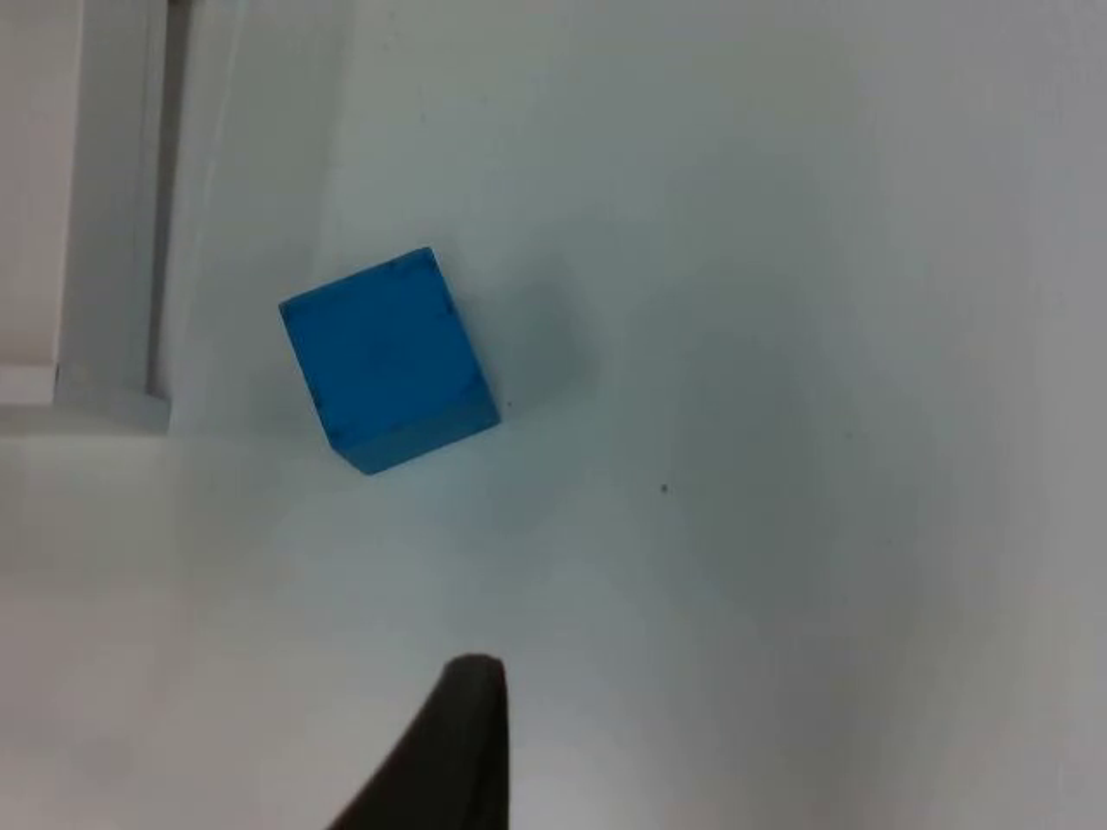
Could you tell me the width of the blue block?
(A) 50 millimetres
(B) 18 millimetres
(C) 30 millimetres
(D) 83 millimetres
A
